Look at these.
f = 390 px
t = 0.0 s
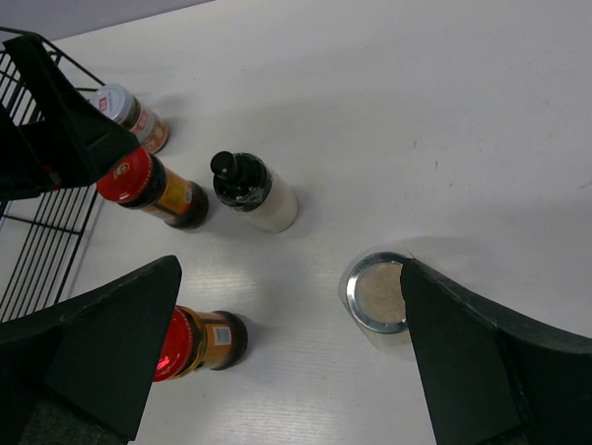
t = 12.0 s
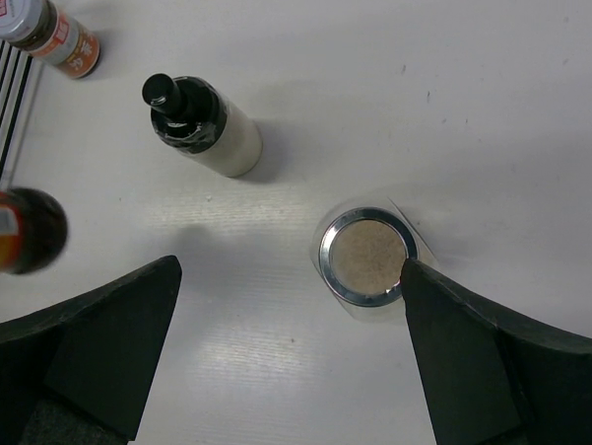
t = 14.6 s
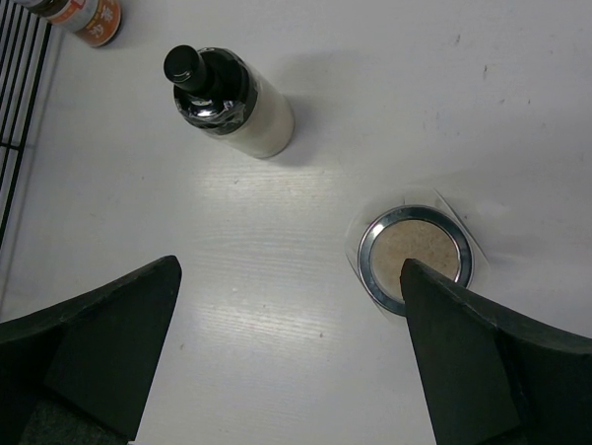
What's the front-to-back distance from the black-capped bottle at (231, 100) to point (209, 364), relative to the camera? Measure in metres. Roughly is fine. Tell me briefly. The difference in camera distance, point (209, 364) minus the black-capped bottle at (231, 100), is 0.12 m.
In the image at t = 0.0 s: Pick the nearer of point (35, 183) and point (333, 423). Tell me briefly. Of point (35, 183) and point (333, 423), the shallower in depth is point (35, 183).
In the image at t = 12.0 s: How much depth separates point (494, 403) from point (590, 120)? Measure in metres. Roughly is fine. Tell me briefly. Compared with point (494, 403), point (590, 120) is farther from the lens by 0.25 m.
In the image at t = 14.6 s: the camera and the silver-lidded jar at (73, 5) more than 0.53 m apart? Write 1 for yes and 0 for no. 0
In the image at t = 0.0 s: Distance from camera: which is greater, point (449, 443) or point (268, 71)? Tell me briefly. Looking at point (449, 443) and point (268, 71), the one further back is point (268, 71).
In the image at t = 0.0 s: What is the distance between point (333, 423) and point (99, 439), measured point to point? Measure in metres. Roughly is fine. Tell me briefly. Going straight from point (333, 423) to point (99, 439) covers 0.35 m.
